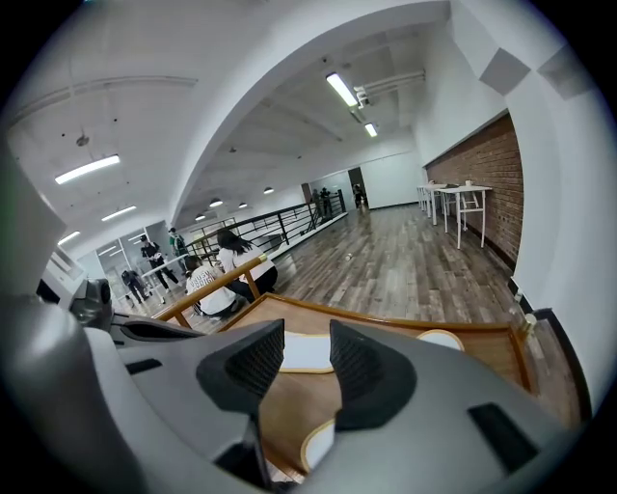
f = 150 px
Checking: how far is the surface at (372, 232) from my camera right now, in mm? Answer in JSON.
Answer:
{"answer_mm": 2995}
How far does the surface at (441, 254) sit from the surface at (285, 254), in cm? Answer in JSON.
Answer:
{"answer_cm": 284.8}
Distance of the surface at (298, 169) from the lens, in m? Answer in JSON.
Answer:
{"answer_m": 4.861}
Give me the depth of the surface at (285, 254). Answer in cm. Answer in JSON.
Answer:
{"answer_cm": 330.1}
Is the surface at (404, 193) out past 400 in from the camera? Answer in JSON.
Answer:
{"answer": false}
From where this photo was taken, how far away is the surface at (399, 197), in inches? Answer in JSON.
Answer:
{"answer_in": 179.4}
